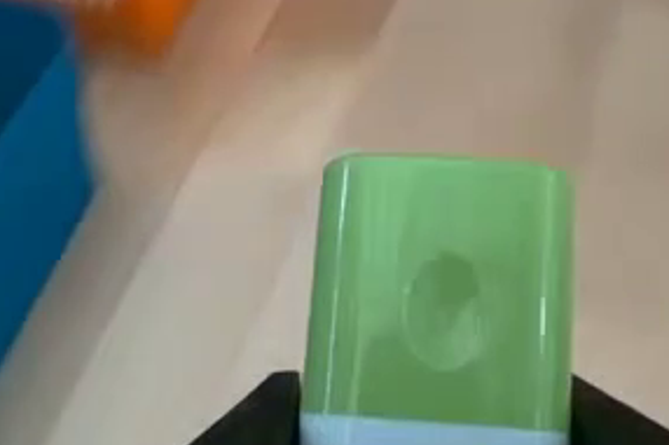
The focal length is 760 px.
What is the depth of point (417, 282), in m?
0.088
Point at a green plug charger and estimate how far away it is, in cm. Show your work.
Position in the image: (440, 326)
Opposite edges: (311, 313), (568, 328)
Size in the image = √((568 − 311)² + (328 − 313)²) = 257 px
True size ≈ 3.0 cm
Distance = focal length × true size / size in the image = 760 × 3.0 / 257 = 8.9 cm
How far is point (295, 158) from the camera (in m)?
0.290
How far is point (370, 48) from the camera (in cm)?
31.8
